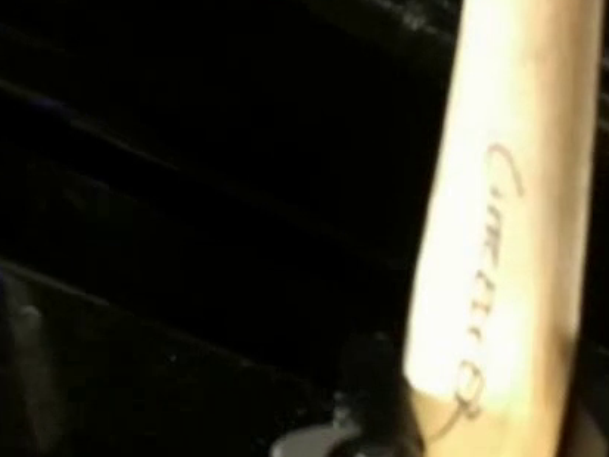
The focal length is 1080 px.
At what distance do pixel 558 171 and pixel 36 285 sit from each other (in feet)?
0.394

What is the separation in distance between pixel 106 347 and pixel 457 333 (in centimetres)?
10.2

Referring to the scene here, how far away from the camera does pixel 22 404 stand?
0.215 m

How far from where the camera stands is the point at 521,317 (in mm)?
147

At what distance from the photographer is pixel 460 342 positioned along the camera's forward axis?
149mm

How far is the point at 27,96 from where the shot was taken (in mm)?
275

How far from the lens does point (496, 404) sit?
14.8cm

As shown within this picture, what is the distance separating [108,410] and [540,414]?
0.346ft

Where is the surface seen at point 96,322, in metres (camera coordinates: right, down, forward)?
(-0.044, 0.020, 0.228)

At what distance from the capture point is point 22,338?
21.9cm

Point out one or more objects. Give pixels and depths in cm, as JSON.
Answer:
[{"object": "handle", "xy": [525, 115], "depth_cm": 14.8}]

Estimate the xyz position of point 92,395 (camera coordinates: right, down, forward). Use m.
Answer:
(-0.044, 0.035, 0.223)

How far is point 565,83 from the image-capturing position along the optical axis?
0.489ft

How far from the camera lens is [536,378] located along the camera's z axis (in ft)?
0.486
